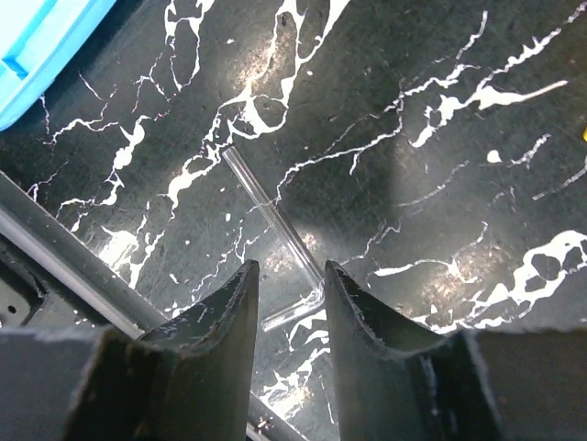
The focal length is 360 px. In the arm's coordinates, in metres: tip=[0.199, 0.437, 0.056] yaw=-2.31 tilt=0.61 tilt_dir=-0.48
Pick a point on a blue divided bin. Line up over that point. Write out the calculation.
Blue divided bin: at (43, 32)
Going straight down, the gripper lands at: (308, 238)
Offset right in the picture ~ -0.123 m
Offset up in the picture ~ 0.102 m
Picture right, in the arm's axes = (cos(yaw), sin(yaw)) = (cos(-2.31), sin(-2.31)) = (-0.674, -0.739)
Picture up, in the arm's axes = (-sin(yaw), cos(yaw)) = (0.739, -0.674)
Move = offset right * picture right + offset up * picture up = -0.123 * (-0.674, -0.739) + 0.102 * (0.739, -0.674) = (0.158, 0.022) m
Target = tip + move = (0.199, 0.437) + (0.158, 0.022) = (0.357, 0.459) m
Length of the move = sqrt(0.158**2 + 0.022**2) = 0.160 m
Lined up before the move (within 0.02 m)? 0.160 >= 0.02, so no
